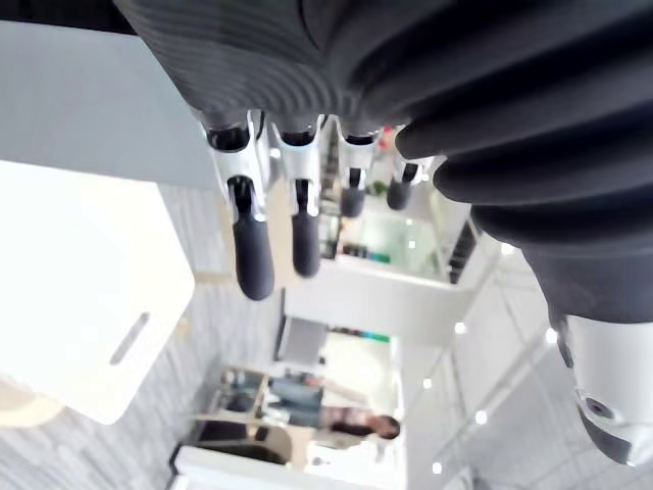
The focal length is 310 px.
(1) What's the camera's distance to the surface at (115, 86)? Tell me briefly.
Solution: Roughly 2.9 inches.
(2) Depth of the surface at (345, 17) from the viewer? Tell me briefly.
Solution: Somewhere near 1.5 inches.
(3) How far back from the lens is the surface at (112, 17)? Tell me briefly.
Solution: About 2.8 inches.
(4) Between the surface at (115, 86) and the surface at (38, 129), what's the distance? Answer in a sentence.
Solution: It's about 1.1 inches.
